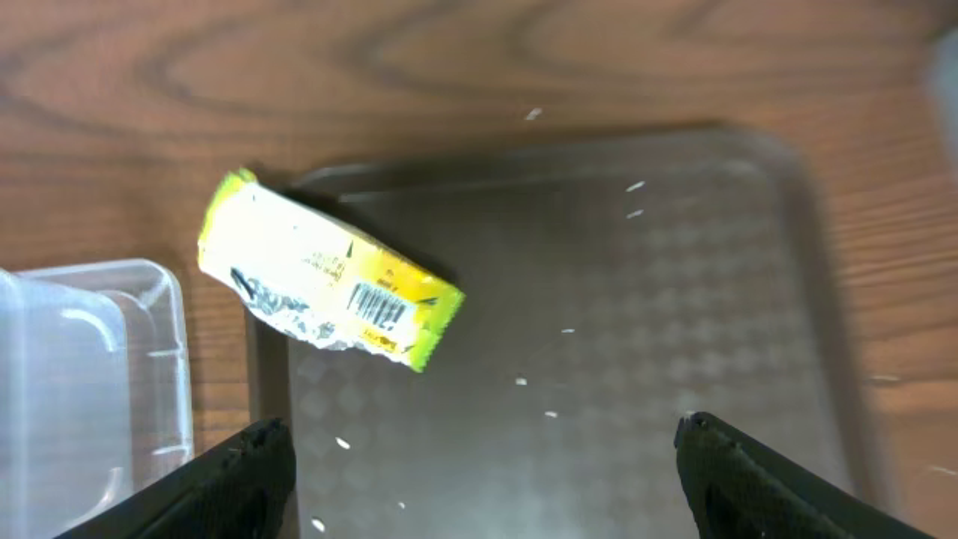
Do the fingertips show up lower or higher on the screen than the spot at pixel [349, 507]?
In the photo, the fingertips appear higher than the spot at pixel [349, 507].
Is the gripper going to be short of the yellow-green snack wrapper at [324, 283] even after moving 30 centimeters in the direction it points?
nope
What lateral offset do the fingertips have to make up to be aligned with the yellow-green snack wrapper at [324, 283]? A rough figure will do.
Approximately 0.07 meters to the left.
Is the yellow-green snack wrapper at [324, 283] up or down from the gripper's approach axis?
It's down in the gripper's frame.
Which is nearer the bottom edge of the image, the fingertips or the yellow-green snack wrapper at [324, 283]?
The fingertips are closer to the bottom edge than the yellow-green snack wrapper at [324, 283].
